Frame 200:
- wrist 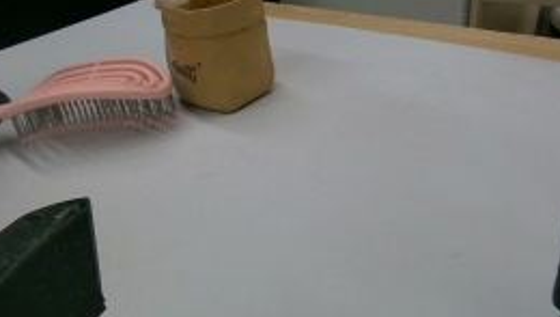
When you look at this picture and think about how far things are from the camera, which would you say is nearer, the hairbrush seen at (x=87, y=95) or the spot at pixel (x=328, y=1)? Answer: the hairbrush seen at (x=87, y=95)
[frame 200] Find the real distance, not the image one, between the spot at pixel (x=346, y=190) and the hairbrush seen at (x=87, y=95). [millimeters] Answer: 189 millimeters
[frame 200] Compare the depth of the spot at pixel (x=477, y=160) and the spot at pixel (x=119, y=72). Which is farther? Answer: the spot at pixel (x=119, y=72)
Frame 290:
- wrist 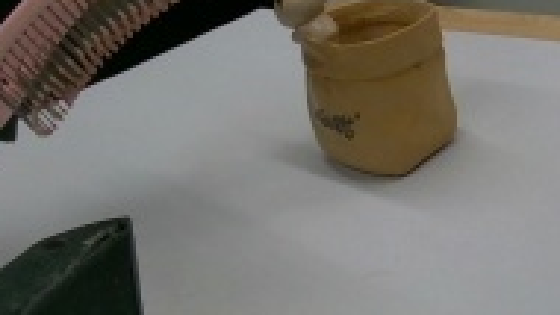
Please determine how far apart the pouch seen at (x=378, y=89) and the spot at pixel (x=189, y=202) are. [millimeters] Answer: 134 millimeters
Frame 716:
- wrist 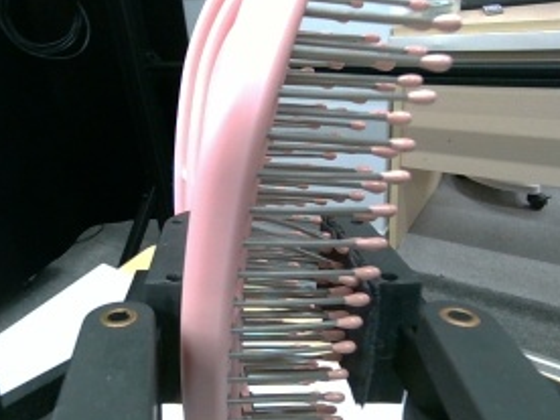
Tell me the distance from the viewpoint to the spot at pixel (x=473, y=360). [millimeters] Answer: 65 millimeters
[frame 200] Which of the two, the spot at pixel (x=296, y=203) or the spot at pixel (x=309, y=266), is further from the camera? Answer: the spot at pixel (x=296, y=203)
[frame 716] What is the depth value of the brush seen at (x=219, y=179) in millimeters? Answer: 61 millimeters
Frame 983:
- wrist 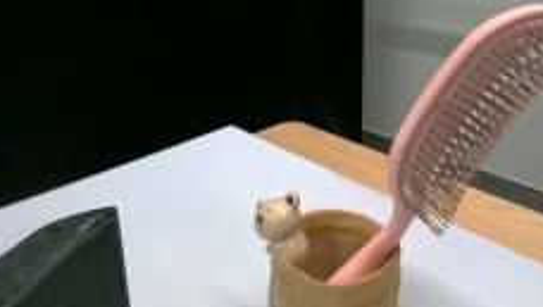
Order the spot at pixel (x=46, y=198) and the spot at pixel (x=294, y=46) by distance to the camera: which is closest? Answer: the spot at pixel (x=46, y=198)
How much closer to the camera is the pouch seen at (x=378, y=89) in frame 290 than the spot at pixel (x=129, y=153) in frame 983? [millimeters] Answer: 1296 millimeters
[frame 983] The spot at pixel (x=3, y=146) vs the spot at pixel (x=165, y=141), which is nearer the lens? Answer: the spot at pixel (x=3, y=146)
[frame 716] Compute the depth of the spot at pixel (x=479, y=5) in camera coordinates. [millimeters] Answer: 1305 millimeters
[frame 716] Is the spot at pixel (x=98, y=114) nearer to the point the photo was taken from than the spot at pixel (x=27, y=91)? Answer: no
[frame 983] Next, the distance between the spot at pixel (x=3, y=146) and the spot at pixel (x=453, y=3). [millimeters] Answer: 1268 millimeters
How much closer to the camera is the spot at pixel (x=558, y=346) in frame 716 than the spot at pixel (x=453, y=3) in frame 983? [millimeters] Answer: 239 millimeters
